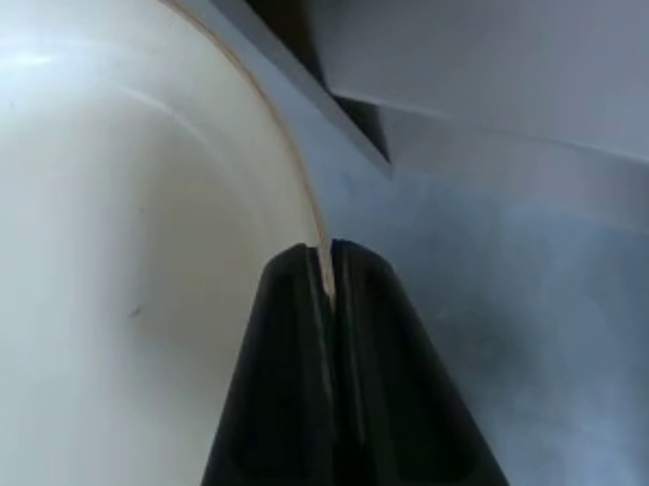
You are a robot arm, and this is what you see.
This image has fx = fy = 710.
Prompt: the surface at x=530, y=64 further from lens than the surface at x=469, y=287
Write 1 for yes and 0 for no.
Response: 0

Prompt: How far back from the lens is the surface at x=495, y=172?
Response: Roughly 84.4 cm.

Prompt: how far away is the surface at x=578, y=298 from the camera in this shot
Response: The surface at x=578, y=298 sits about 91.7 cm away.

Prompt: Could you estimate how far the surface at x=502, y=148 is from the camera?
Response: 84.2 cm from the camera.

Prompt: Length of the straight line joining the surface at x=578, y=298 and the surface at x=502, y=148?
Response: About 22.6 cm apart.

Prompt: Looking at this photo, what's the depth of the surface at x=556, y=471?
Response: Somewhere near 90.5 cm.

Prompt: How distant is the surface at x=556, y=471 from the surface at x=495, y=172?
Response: Just about 38.8 cm.

Prompt: Based on this photo, what's the distance between the surface at x=530, y=64 and the surface at x=558, y=263?
Response: ~42.2 cm

